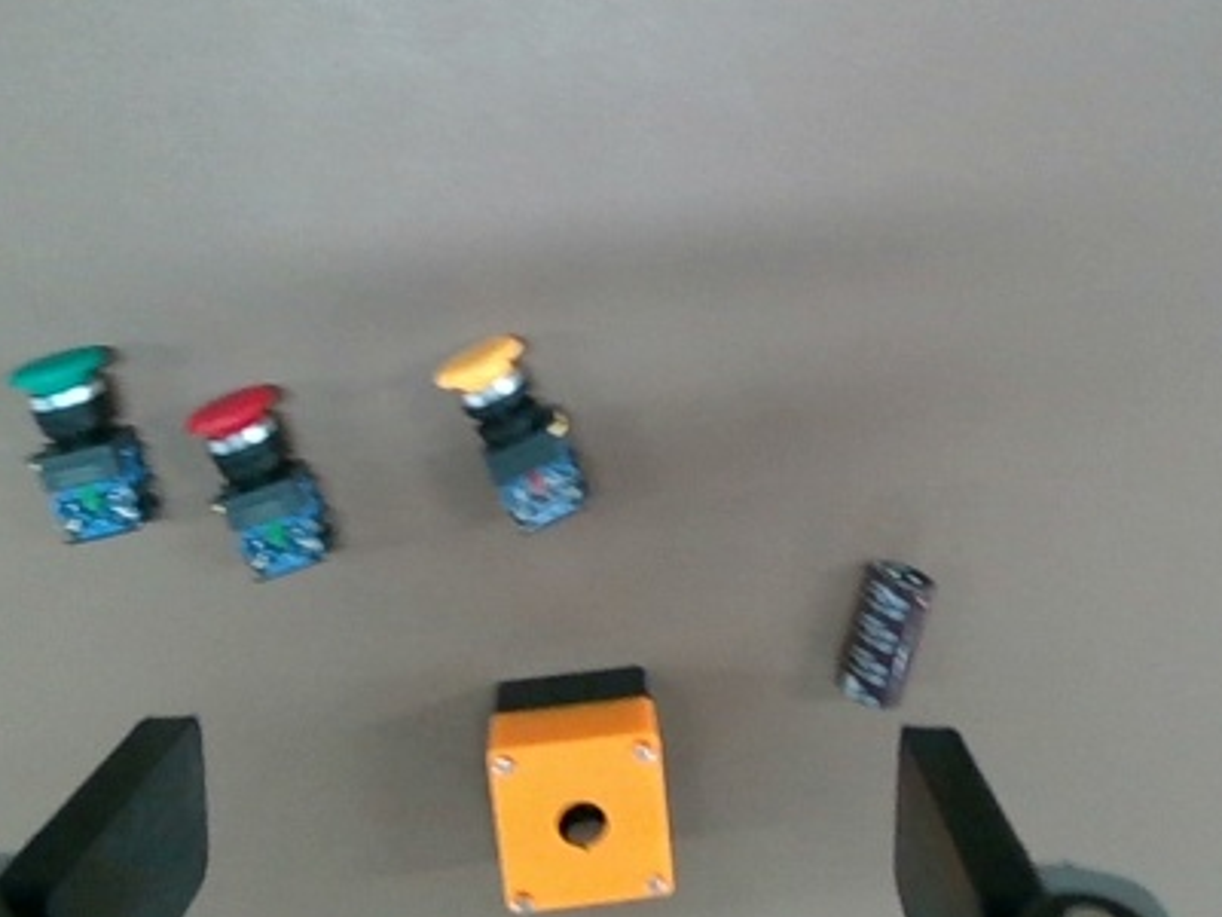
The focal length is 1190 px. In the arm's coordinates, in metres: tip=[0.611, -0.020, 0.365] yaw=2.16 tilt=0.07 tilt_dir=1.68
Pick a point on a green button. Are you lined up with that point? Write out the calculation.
Green button: at (53, 374)
Where the gripper would land: (553, 338)
Error right in the picture: about -0.207 m
Error up in the picture: about -0.005 m
Picture right, in the arm's axes = (cos(yaw), sin(yaw)) = (cos(2.16), sin(2.16)) = (-0.556, 0.831)
Picture up, in the arm's axes = (-sin(yaw), cos(yaw)) = (-0.831, -0.556)
Move = error right * picture right + error up * picture up = -0.207 * (-0.556, 0.831) + (-0.005) * (-0.831, -0.556) = (0.119, -0.169) m
New position = tip + move = (0.611, -0.020) + (0.119, -0.169) = (0.730, -0.189) m
Length of the move = sqrt(0.119^2 + (-0.169)^2) = 0.207 m
Lined up (within 0.02 m)? 0.207 >= 0.02, so no
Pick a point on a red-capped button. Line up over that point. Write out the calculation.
Red-capped button: at (227, 414)
Where the gripper would land: (553, 338)
Error right in the picture: about -0.138 m
Error up in the picture: about -0.025 m
Picture right, in the arm's axes = (cos(yaw), sin(yaw)) = (cos(2.16), sin(2.16)) = (-0.556, 0.831)
Picture up, in the arm's axes = (-sin(yaw), cos(yaw)) = (-0.831, -0.556)
Move = error right * picture right + error up * picture up = -0.138 * (-0.556, 0.831) + (-0.025) * (-0.831, -0.556) = (0.098, -0.101) m
New position = tip + move = (0.611, -0.020) + (0.098, -0.101) = (0.709, -0.121) m
Length of the move = sqrt(0.098^2 + (-0.101)^2) = 0.141 m
Lined up to begin with (within 0.02 m)? 0.141 >= 0.02, so no
